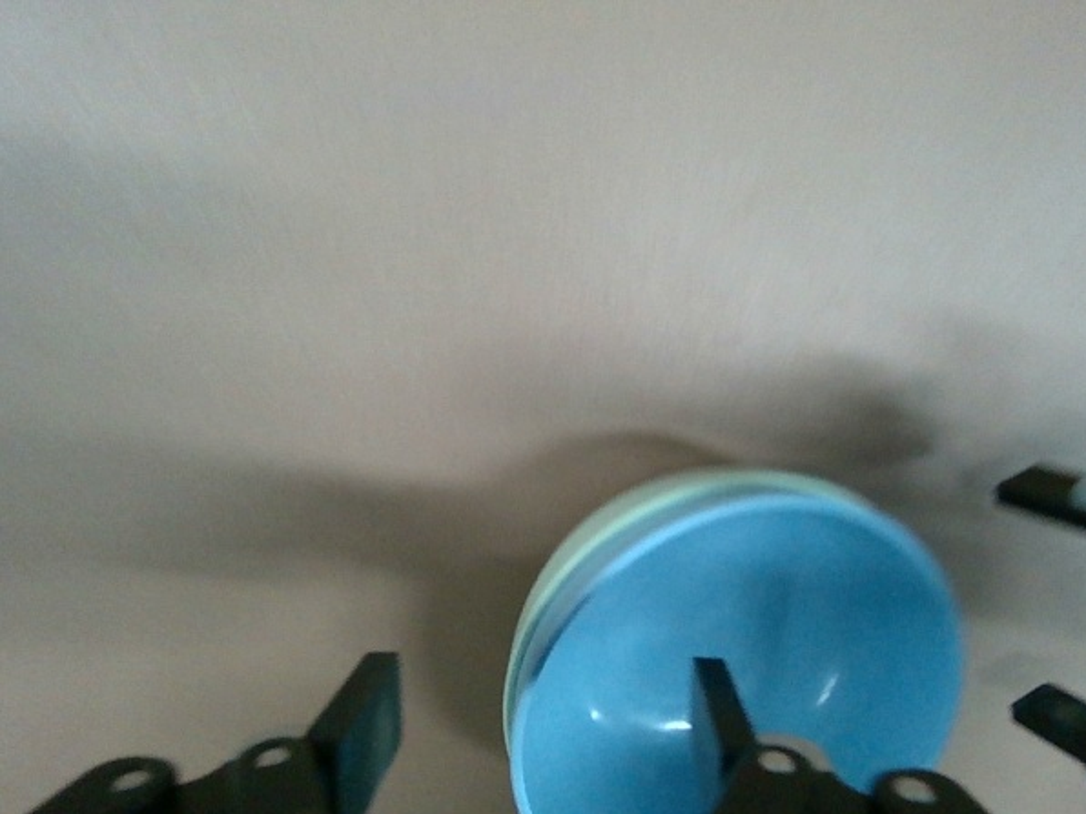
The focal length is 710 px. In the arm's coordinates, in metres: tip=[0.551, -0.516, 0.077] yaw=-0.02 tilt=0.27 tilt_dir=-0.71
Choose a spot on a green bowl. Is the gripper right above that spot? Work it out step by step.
Green bowl: at (549, 592)
Going straight down, the gripper lands at: (540, 694)
Gap right in the image ≈ 0.006 m
Gap up in the image ≈ 0.020 m
Image right, in the arm's axes = (cos(yaw), sin(yaw)) = (cos(-0.02), sin(-0.02)) = (1.000, -0.020)
Image up, in the arm's axes = (-sin(yaw), cos(yaw)) = (0.020, 1.000)
Move = gap right × image right + gap up × image up = 0.006 × (1.000, -0.020) + 0.020 × (0.020, 1.000) = (0.006, 0.020) m
Target = tip + move = (0.551, -0.516) + (0.006, 0.020) = (0.557, -0.496) m
Length of the move = √(0.006² + 0.020²) = 0.021 m
Lined up (within 0.02 m)? 0.021 ≥ 0.02, so no
